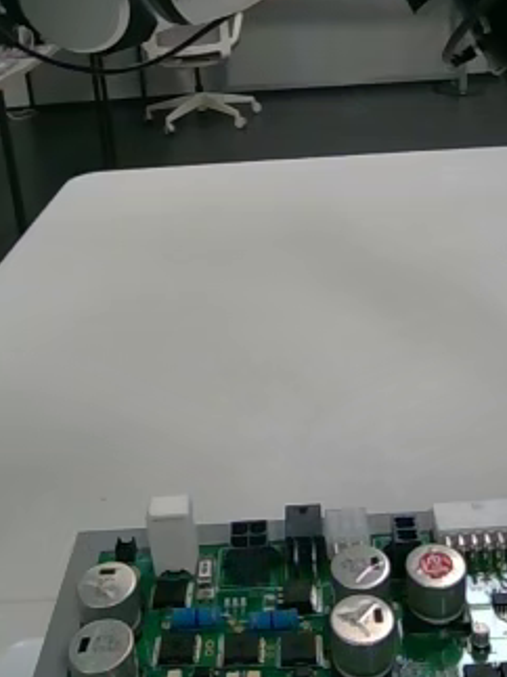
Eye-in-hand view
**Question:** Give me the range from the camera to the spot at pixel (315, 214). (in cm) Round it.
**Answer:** In camera coordinates, the spot at pixel (315, 214) has a depth of 102 cm.

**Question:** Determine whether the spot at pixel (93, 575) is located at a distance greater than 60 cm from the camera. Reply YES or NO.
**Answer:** NO

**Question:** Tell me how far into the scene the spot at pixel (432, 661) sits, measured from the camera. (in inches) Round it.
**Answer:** The spot at pixel (432, 661) has a depth from the camera of 10 in.

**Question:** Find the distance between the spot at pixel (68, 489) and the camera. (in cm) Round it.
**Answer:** The z-distance from the camera to the spot at pixel (68, 489) is 56 cm.

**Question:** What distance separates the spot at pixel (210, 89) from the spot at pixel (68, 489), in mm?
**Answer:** Measured in 3D, the distance from the spot at pixel (210, 89) to the spot at pixel (68, 489) is 4533 mm.

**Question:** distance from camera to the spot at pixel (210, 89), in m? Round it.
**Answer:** The range from the camera to the spot at pixel (210, 89) is 4.81 m.

